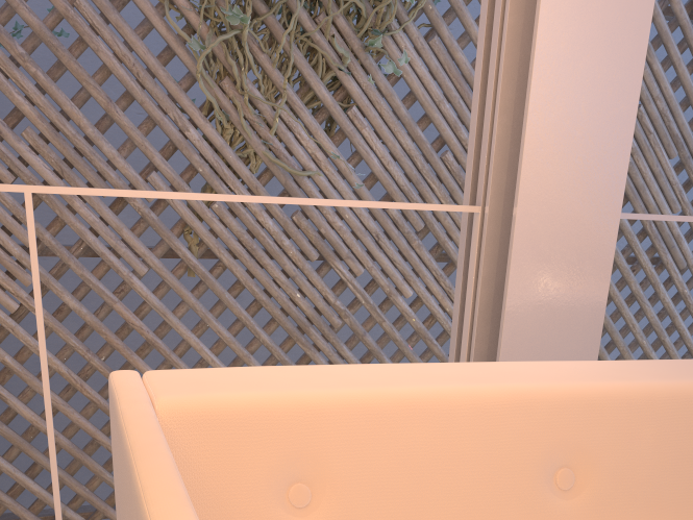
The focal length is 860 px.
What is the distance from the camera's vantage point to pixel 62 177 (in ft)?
8.14

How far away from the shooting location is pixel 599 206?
1.17 m

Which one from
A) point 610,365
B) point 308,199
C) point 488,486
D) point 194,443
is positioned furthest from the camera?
point 308,199

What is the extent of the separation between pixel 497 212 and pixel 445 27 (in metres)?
1.71

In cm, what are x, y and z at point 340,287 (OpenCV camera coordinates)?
(-2, 9, 283)

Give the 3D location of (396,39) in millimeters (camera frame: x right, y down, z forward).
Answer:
(143, -584, 2774)

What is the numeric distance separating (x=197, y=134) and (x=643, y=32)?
1.59 meters

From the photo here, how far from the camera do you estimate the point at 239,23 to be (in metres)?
2.56

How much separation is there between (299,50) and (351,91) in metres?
0.18

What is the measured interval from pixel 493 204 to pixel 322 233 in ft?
5.09

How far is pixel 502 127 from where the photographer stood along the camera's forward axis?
1203 mm

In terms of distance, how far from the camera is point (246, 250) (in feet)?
9.01

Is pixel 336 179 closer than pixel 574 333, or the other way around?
pixel 574 333

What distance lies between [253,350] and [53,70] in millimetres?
891

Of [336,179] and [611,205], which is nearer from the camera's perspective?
[611,205]

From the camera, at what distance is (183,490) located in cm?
45

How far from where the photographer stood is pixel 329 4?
2.64m

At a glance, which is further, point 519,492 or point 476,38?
point 476,38

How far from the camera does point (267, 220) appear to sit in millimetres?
2650

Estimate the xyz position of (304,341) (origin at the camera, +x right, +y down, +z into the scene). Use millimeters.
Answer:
(-129, 246, 2728)

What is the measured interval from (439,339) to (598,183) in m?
1.87

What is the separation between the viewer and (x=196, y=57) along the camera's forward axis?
2520 mm

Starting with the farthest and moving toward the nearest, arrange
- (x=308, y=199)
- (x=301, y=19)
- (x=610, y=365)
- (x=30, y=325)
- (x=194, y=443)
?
(x=30, y=325) > (x=301, y=19) > (x=308, y=199) > (x=610, y=365) > (x=194, y=443)
